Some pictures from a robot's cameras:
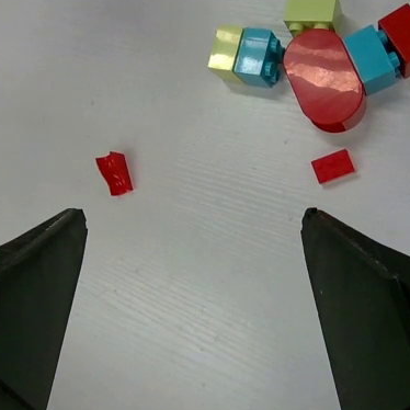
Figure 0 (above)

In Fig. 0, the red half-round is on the right.
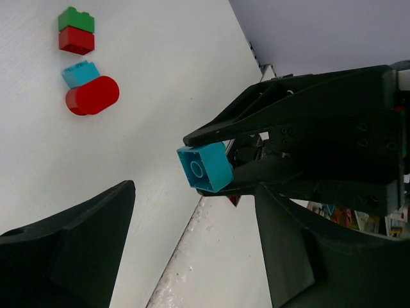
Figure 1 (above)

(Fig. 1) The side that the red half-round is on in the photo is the left.
